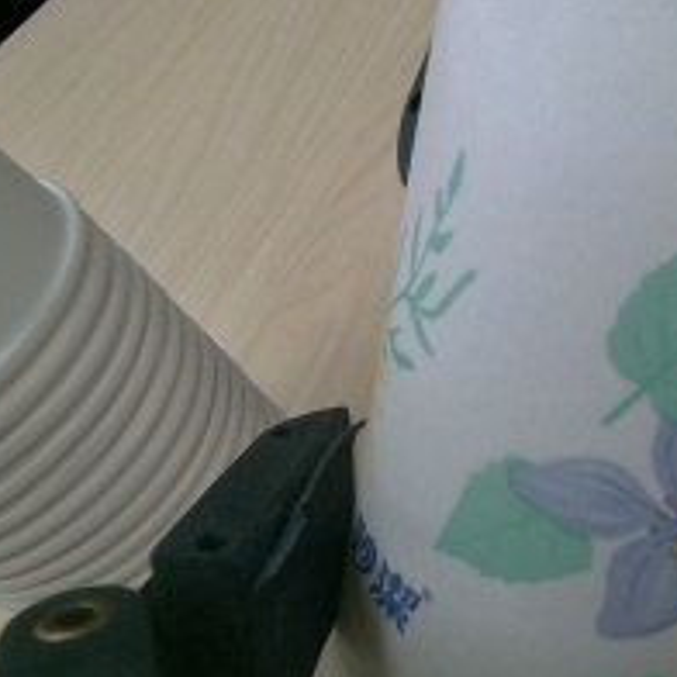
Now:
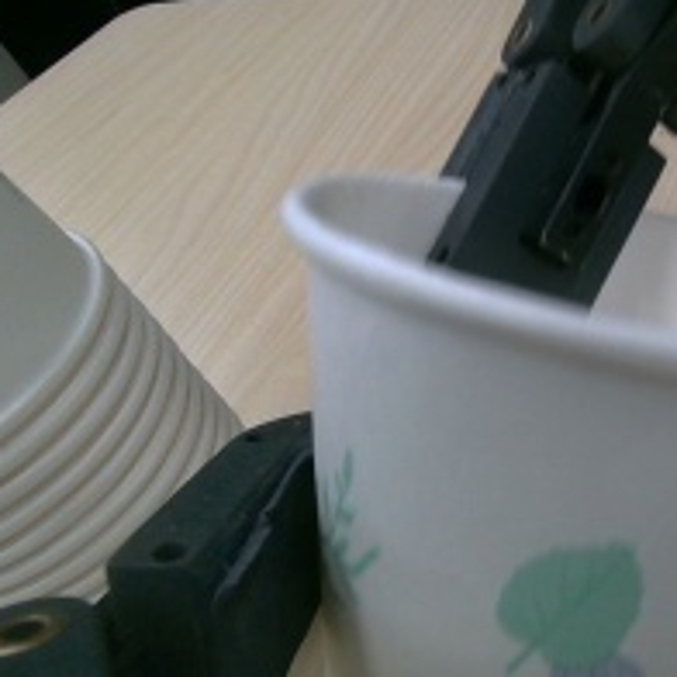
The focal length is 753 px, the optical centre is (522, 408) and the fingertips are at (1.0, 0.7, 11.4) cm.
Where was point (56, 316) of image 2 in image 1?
[34, 263]
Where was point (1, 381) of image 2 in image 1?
out of view
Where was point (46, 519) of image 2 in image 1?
[47, 477]
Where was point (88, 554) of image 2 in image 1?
[91, 514]
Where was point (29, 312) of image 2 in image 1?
[4, 259]
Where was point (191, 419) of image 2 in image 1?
[191, 371]
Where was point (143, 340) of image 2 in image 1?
[129, 285]
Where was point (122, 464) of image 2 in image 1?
[121, 416]
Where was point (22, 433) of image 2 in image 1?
[14, 385]
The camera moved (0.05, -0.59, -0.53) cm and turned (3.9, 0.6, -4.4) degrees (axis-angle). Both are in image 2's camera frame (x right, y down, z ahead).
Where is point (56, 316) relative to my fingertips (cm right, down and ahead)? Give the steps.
In image 1: (34, 263)
Lens distortion: small
Without the rotation = (34, 263) rotated by (-3.9, -0.6, 4.4) degrees = (39, 278)
Disparity in y = 278 - 316 = -38 px
Pixels from centre = 278 - 408 = -130 px
Depth = (focal length * move down - pixels from centre * move ahead) / disparity = (753 * (-0.59) - (-130) * (-0.53)) / (-38) = (-444.27 - 68.9) / (-38) = -513.17 / (-38) = 13.5 cm
Right of the camera = (x - centre x) * depth / focal length = (56 - 522) * 13.5 / 753 = -8.4 cm
Down from the camera = (y - centre y) * depth / focal length = (316 - 408) * 13.5 / 753 = -1.6 cm
From the fingertips = (right, down, depth) - fingertips = (-8.4, -1.6, 13.5) - (1.0, 0.7, 11.4) = (-9.4, -2.3, 2.1) cm
Would the fingertips close on that exact spot? no
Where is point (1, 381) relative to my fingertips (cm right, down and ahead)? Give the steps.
In image 1: out of view, so can't triangulate
Depth by eye ~ 12.0 cm
Right of the camera = (x - centre x) * depth / focal length = (1 - 522) * 12.0 / 753 = -8.3 cm
Down from the camera = (y - centre y) * depth / focal length = (381 - 408) * 12.0 / 753 = -0.4 cm
From the fingertips = (right, down, depth) - fingertips = (-8.3, -0.4, 12.0) - (1.0, 0.7, 11.4) = (-9.3, -1.1, 0.6) cm
Would the fingertips close on that exact spot? no
